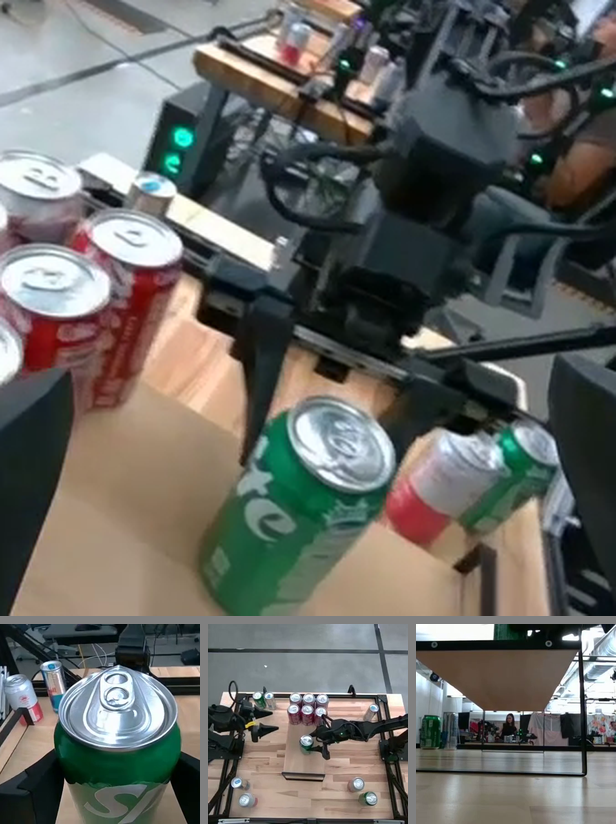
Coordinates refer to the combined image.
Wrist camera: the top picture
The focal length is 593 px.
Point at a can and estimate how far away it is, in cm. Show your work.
Position in the image: (296, 498)
Endpoints: (237, 480), (354, 544)
Size in the image = sqrt((354 - 237)^2 + (544 - 480)^2) = 133 px
Physical size: about 6.2 cm
Depth = focal length * physical size / size in the image = 593 * 6.2 / 133 = 27.6 cm
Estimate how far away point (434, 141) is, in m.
0.305
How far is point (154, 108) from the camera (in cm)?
344.3
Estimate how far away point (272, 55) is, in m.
1.890
